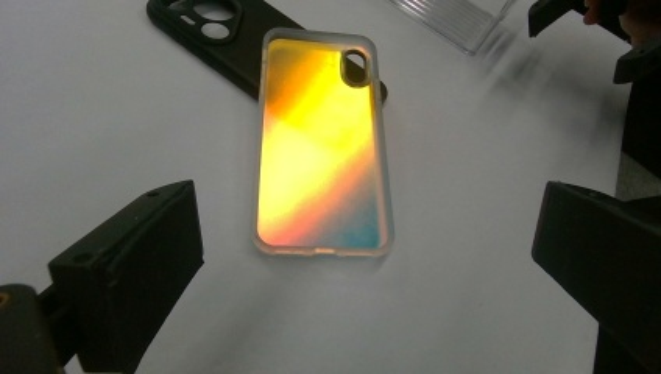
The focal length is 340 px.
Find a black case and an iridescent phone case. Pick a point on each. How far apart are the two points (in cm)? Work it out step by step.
Black case: at (229, 53), depth: about 21.9 cm
Iridescent phone case: at (321, 212), depth: about 18.8 cm
Difference in the image plane: about 11.8 cm
Depth difference = 21.9 - 18.8 = 3.1 cm
Total distance = sqrt(difference in the image plane^2 + depth difference^2) = sqrt(11.8^2 + 3.1^2) = 12.2 cm
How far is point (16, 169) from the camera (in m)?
0.158
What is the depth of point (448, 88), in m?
0.278
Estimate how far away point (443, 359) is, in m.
0.165
